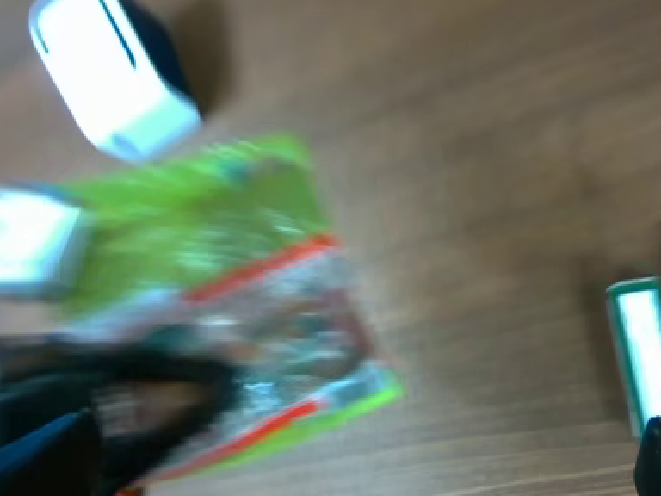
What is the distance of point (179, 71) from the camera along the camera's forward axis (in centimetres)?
49.2

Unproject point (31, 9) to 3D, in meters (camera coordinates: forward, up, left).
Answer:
(0.554, 0.232, 0.289)

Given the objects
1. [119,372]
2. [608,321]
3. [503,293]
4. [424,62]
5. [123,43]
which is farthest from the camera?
[123,43]

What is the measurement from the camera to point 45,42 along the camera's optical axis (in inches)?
18.36

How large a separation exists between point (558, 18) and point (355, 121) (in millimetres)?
160

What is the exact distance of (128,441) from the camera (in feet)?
0.761

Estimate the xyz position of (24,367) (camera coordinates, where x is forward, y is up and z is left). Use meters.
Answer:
(0.216, -0.045, 0.113)

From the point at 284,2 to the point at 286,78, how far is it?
66 millimetres

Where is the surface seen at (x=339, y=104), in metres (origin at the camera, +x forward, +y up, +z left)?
(0.435, 0.112, -0.008)

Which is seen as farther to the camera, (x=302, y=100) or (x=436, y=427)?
(x=302, y=100)

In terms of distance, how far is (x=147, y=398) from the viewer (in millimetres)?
237

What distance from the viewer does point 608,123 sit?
0.345m

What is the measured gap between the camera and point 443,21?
400mm

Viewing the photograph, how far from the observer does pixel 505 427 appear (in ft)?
1.193

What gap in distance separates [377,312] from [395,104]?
155mm

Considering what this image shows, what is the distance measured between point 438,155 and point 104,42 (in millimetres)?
278

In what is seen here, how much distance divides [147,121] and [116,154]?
5.1 cm

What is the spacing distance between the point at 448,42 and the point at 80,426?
1.230 ft

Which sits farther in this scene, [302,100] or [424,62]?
[302,100]

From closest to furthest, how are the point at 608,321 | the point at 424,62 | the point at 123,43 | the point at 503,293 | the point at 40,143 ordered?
1. the point at 608,321
2. the point at 503,293
3. the point at 424,62
4. the point at 123,43
5. the point at 40,143

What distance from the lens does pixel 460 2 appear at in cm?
39.5

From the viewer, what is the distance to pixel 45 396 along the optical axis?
0.204 meters

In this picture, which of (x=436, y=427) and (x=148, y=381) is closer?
(x=148, y=381)
